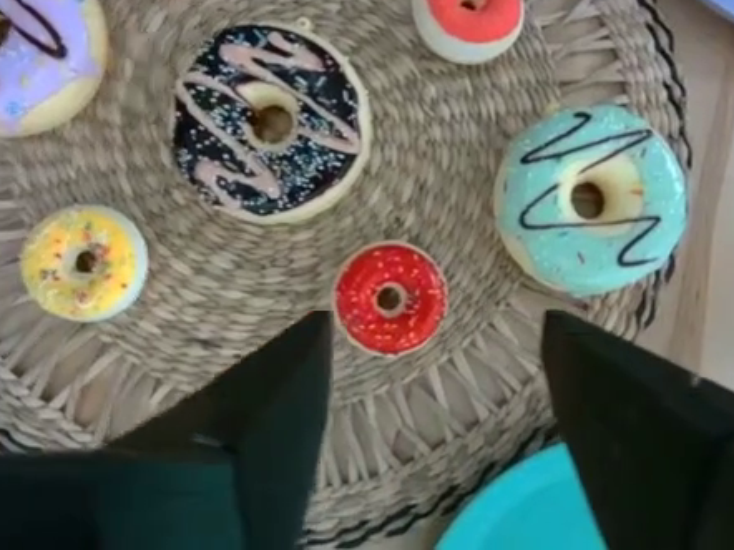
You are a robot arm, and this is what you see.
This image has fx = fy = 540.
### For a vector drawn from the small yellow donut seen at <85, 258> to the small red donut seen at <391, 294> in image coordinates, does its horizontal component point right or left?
right

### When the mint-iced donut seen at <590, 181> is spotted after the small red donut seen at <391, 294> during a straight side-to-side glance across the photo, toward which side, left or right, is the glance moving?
right

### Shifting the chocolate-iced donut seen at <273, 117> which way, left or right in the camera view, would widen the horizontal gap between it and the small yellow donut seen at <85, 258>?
right

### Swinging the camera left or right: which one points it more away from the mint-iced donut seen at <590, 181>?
left

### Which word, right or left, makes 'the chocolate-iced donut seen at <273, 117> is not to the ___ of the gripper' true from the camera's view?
right

